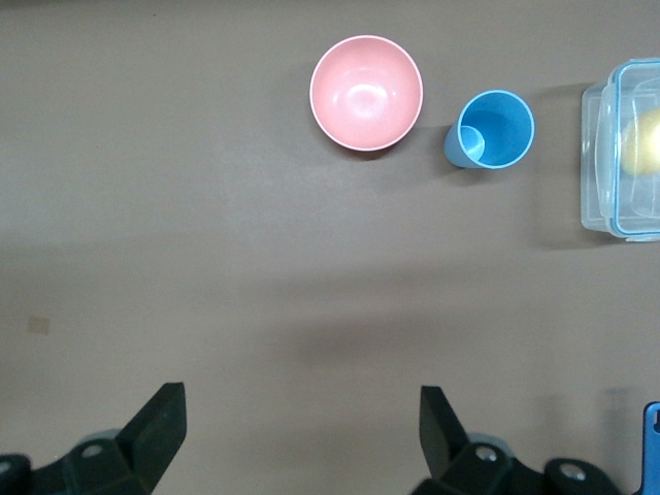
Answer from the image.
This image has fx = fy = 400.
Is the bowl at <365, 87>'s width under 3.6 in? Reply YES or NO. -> NO
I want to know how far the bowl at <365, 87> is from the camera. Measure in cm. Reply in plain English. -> The bowl at <365, 87> lies at roughly 50.7 cm from the camera.
